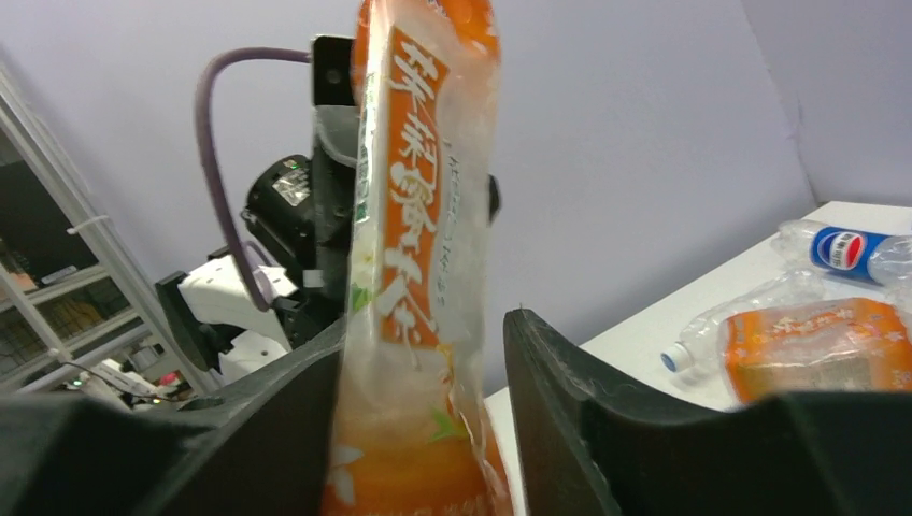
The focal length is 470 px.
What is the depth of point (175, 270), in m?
0.716
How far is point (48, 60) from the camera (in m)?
0.640
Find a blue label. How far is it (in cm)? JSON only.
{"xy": [843, 246], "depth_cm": 56.2}
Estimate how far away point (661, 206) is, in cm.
78.0
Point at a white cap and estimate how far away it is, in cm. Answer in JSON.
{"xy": [675, 357], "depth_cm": 54.8}
